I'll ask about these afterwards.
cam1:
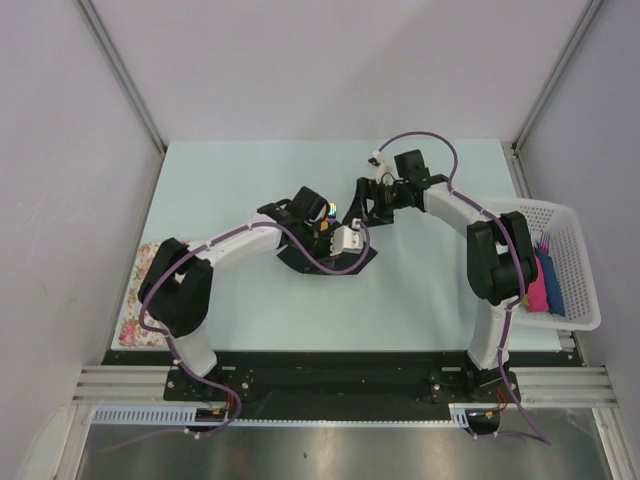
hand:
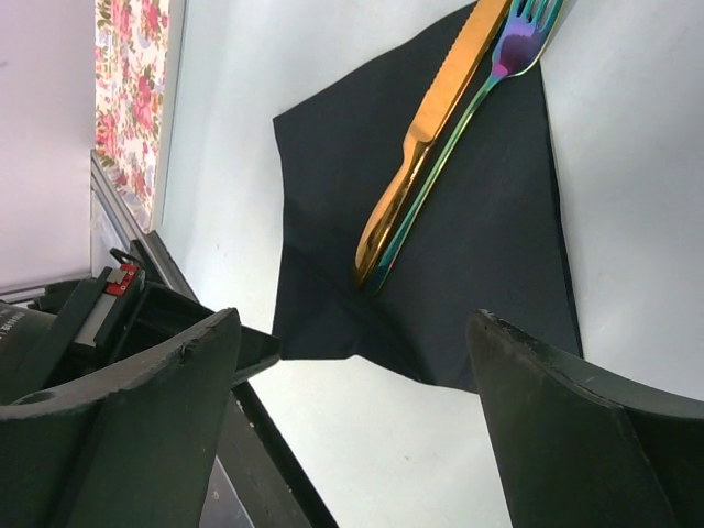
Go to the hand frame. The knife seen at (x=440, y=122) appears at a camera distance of twenty-three centimetres.
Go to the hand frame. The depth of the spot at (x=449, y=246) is twenty-four centimetres.
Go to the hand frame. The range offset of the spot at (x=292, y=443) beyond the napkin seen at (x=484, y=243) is nineteen centimetres.
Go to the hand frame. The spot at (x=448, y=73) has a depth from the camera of twenty-two centimetres.
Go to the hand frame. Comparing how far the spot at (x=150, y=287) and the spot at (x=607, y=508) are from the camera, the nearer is the spot at (x=607, y=508).
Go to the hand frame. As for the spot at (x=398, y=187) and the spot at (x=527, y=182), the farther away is the spot at (x=398, y=187).
